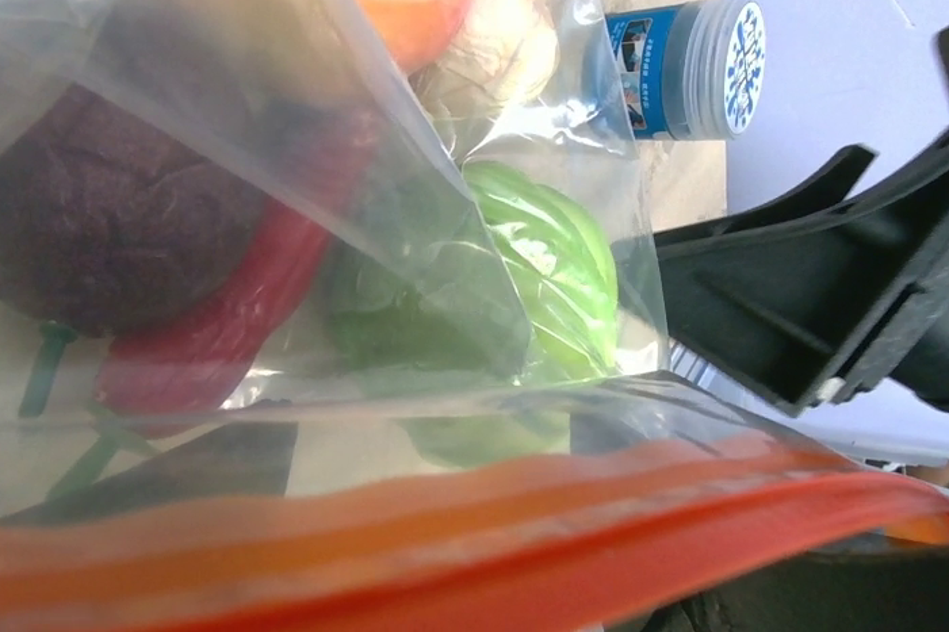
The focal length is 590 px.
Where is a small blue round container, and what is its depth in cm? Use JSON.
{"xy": [692, 45], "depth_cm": 25.7}
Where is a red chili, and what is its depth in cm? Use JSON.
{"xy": [173, 370], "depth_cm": 15.3}
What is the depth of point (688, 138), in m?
0.288
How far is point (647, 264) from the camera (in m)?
0.205
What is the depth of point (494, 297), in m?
0.185
